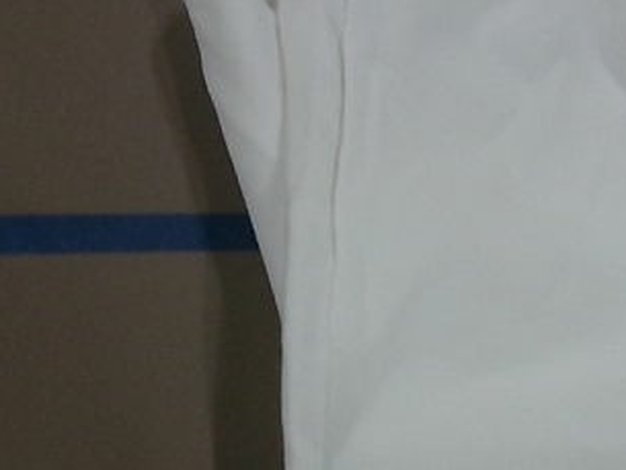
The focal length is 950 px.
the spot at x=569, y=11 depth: 0.266 metres
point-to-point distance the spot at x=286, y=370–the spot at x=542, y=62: 0.114 metres
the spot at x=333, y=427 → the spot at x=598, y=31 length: 0.137 metres
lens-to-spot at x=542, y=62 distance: 0.260 metres
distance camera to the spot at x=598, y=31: 0.265 metres
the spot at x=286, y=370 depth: 0.212 metres
